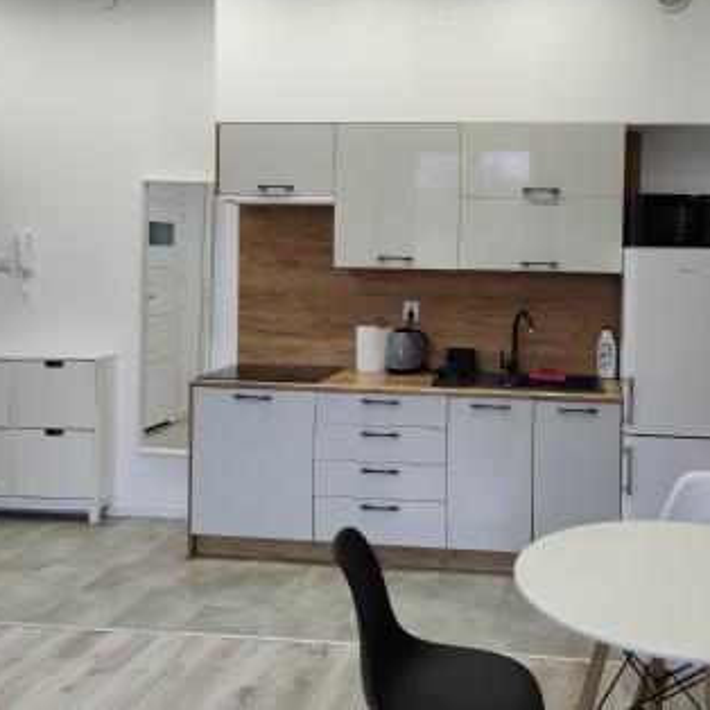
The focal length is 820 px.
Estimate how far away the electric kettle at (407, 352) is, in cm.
415.6
